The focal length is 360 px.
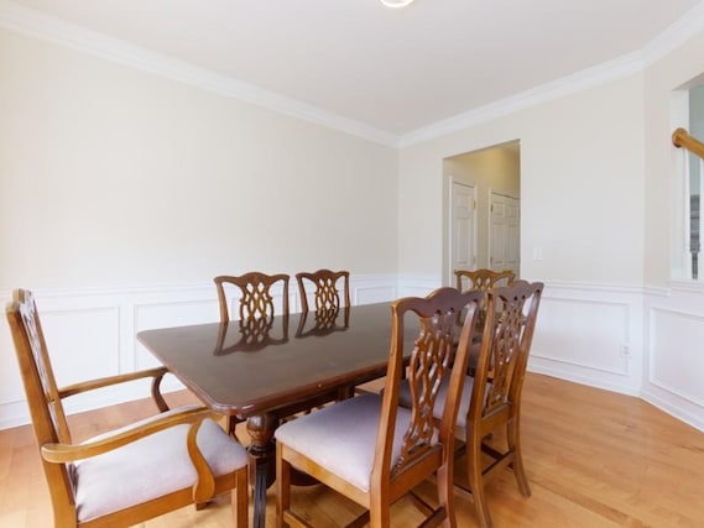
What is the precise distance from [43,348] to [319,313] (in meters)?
1.39

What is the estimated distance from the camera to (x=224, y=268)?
3180mm

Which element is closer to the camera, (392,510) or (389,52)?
(392,510)

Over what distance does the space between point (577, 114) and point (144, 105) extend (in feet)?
11.7

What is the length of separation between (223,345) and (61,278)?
5.63ft

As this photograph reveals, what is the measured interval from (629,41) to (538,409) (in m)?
2.75

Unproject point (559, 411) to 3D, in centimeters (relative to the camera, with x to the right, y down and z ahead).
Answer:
(147, 104, 253)

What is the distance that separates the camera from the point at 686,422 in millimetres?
2339

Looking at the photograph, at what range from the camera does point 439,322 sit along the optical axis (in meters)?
1.09

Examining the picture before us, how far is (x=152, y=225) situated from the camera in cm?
280

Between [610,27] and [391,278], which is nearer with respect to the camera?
[610,27]

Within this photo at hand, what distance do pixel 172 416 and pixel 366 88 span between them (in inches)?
123

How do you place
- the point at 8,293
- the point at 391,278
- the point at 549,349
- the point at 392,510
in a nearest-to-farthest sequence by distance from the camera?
1. the point at 392,510
2. the point at 8,293
3. the point at 549,349
4. the point at 391,278

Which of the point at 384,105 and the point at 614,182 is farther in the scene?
the point at 384,105

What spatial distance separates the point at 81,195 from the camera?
2.52 metres

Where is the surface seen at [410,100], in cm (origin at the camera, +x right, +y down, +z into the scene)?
(58, -162, 356)

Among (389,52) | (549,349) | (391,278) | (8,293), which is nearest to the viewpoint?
(8,293)

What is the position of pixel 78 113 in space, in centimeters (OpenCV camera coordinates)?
(-188, -104, 250)

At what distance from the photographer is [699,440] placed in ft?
6.97

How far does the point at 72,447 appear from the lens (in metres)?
0.93

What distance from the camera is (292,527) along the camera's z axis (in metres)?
1.25

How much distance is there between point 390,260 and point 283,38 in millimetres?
2716

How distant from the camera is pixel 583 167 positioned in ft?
10.1
